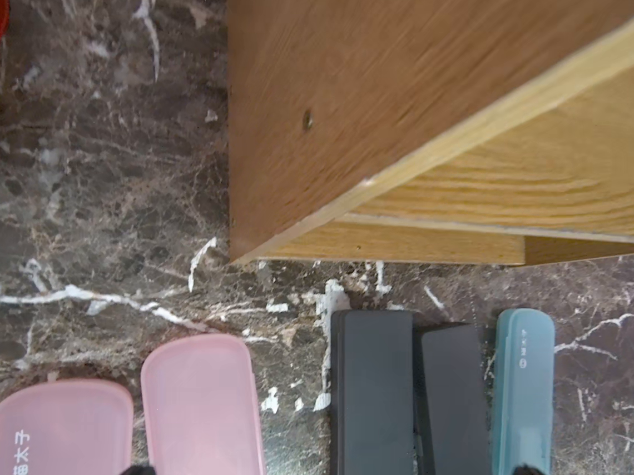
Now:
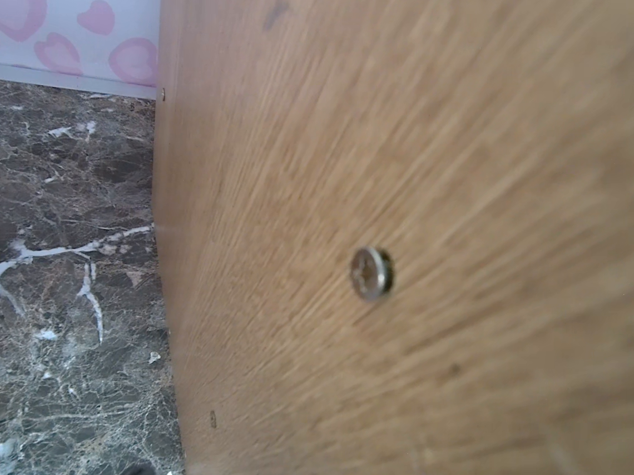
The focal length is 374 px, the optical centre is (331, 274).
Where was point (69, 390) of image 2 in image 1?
[119, 119]
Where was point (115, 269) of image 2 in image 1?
[178, 0]
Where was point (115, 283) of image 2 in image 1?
[176, 16]
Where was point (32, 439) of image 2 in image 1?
[79, 157]
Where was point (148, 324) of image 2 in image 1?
[208, 77]
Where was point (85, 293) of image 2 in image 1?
[143, 17]
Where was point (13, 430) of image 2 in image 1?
[60, 141]
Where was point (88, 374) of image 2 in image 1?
[140, 109]
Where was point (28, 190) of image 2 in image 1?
out of view
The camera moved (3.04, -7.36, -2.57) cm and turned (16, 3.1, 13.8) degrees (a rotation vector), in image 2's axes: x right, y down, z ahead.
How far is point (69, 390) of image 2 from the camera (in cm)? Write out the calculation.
Match in image 1: (119, 119)
Lens distortion: small, but non-square pixels can throw off triangulation
Depth by eye: about 29.5 cm
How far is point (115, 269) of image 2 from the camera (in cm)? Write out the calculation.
Match in image 1: (178, 0)
Lens distortion: small, but non-square pixels can throw off triangulation
Depth by eye: about 34.5 cm
